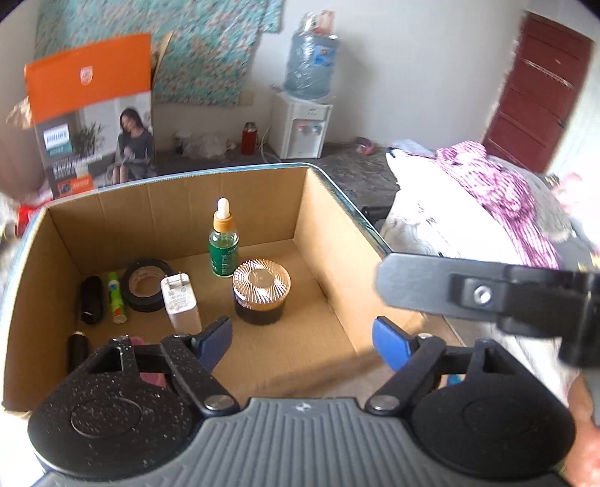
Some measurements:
Which is farther away in this picture, the green tube at (116, 297) or the spot at (410, 113)?
the spot at (410, 113)

Please tell me the depth of the orange product carton at (93, 112) as seen from the camera. (Unit: millimetres)
about 623 mm

Compute the depth of the ribbed gold lid at (261, 292) in camera coordinates. (Unit: millimetres)
about 264 mm

Let me check the distance from the black tape roll at (144, 284) to the green tube at (116, 297). (Unit: millimetres)
about 38 mm

How far does the camera sit from the open cardboard box at (326, 232) in millimetres?
about 302 mm

The black tape roll at (144, 284) nearer to the lens than the white charger at (180, 301)? Return a boolean.
false

Checking: how far is the green dropper bottle at (223, 244) from my camera right now in millimetres?
about 287 mm

Which is the closer of the two, the spot at (199, 162) or the spot at (161, 228)?
the spot at (161, 228)

